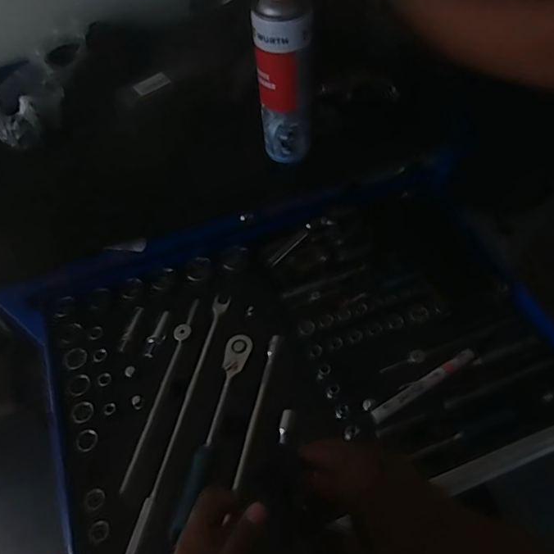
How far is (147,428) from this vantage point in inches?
20.51

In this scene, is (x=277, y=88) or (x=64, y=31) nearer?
(x=277, y=88)

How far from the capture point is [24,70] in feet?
2.260

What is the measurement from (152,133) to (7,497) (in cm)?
119.7

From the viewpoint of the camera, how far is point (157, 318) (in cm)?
60.0

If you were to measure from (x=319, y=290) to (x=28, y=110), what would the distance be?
18.71 inches

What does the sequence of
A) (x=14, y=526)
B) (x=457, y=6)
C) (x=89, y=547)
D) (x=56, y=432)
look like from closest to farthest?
(x=89, y=547) → (x=56, y=432) → (x=457, y=6) → (x=14, y=526)

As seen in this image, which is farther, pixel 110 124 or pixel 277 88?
pixel 110 124

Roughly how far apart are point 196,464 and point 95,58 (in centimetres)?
65.9

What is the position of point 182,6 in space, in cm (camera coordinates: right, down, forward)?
(-16.1, -45.7, 79.1)

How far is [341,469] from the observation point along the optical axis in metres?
0.341

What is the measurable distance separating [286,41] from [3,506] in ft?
4.836

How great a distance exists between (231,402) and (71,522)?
200mm

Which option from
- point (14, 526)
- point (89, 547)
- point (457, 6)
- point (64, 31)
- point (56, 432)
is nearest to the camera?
point (89, 547)

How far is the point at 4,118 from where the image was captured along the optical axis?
25.63 inches

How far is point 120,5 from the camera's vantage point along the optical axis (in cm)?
79.6

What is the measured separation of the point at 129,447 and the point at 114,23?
2.249 ft

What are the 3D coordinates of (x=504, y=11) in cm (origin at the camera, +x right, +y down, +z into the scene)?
(25.6, -29.8, 53.1)

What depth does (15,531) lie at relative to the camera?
1.305 metres

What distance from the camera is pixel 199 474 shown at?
49.1 centimetres

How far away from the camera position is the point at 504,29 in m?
0.540

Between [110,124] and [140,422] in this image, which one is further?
[110,124]

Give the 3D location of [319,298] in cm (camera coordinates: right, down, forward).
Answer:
(5.6, 2.9, 60.9)
